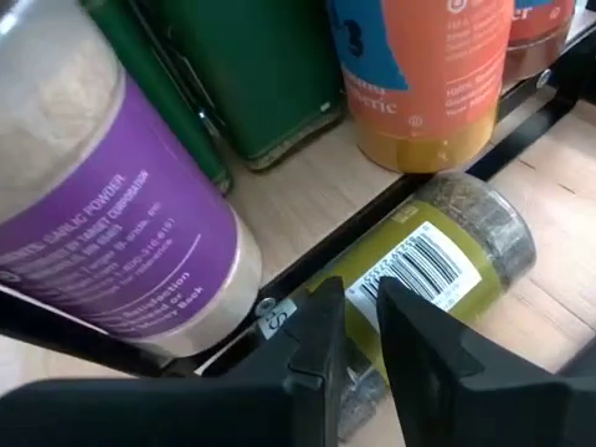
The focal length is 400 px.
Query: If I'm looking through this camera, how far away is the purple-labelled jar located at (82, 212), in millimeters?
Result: 66
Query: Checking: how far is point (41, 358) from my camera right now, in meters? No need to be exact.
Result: 0.19
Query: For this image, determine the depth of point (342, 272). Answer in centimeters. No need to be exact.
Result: 12
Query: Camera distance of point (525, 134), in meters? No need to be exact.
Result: 0.17
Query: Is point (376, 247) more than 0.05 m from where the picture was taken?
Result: Yep.
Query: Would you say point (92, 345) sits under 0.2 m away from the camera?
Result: Yep.
